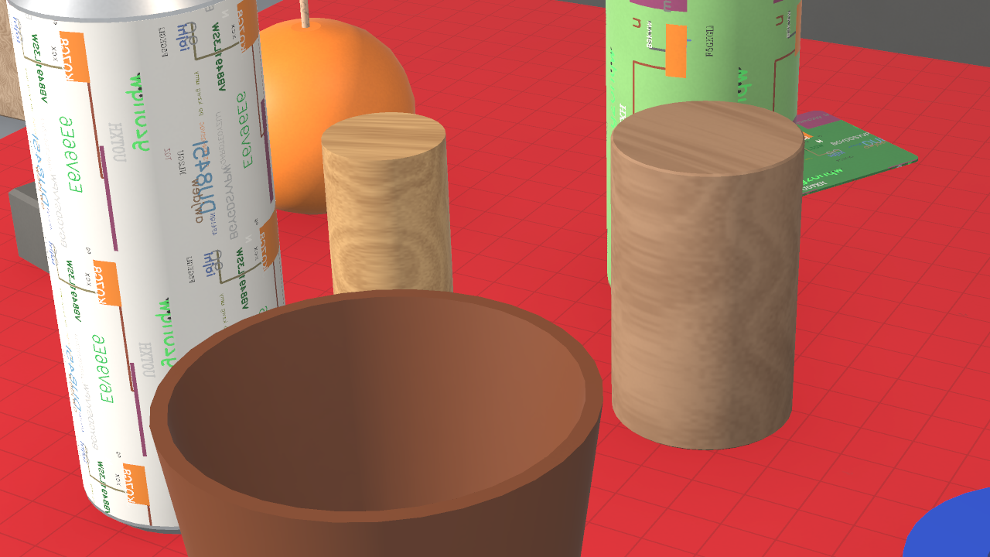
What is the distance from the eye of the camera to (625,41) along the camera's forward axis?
1.615ft

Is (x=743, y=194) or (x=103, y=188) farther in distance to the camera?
(x=743, y=194)

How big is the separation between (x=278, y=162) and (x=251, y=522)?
0.288 metres

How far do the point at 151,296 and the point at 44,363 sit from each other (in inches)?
4.81

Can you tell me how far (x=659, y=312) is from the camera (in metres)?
0.450

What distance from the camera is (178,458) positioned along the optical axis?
0.987 ft

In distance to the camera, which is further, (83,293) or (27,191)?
(27,191)

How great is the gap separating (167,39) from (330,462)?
0.095 m

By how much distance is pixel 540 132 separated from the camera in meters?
0.652

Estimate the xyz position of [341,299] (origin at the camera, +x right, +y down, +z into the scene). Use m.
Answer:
(-0.029, 0.004, 0.349)

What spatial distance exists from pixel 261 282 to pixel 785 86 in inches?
6.33

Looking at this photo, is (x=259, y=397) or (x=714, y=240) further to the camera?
(x=714, y=240)

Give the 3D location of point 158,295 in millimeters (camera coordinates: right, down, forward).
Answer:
(-74, 4, 405)

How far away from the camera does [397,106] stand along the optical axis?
575 mm

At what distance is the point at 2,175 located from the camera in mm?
634

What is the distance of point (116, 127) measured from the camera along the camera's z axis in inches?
15.22

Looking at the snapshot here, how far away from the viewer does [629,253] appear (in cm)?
45.0
